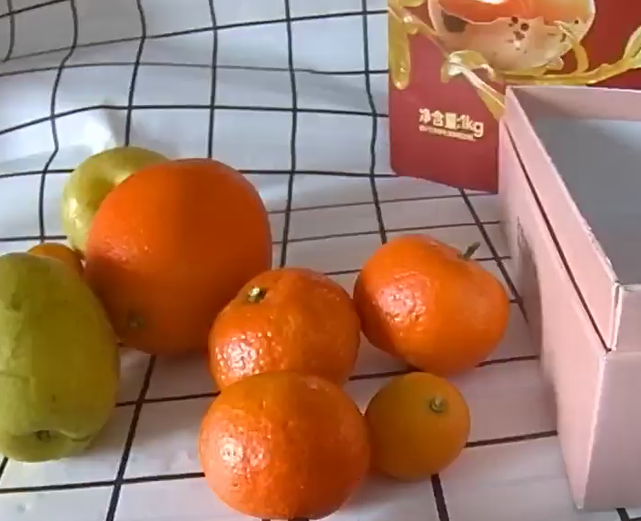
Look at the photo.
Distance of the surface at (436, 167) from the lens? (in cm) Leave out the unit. 37.5
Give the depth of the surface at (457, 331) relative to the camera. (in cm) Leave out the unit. 19.5
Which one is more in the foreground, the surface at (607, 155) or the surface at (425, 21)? surface at (607, 155)
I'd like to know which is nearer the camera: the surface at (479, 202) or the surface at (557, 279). surface at (557, 279)
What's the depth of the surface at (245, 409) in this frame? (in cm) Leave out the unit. 15.7
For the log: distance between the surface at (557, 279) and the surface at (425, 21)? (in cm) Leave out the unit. 20.7
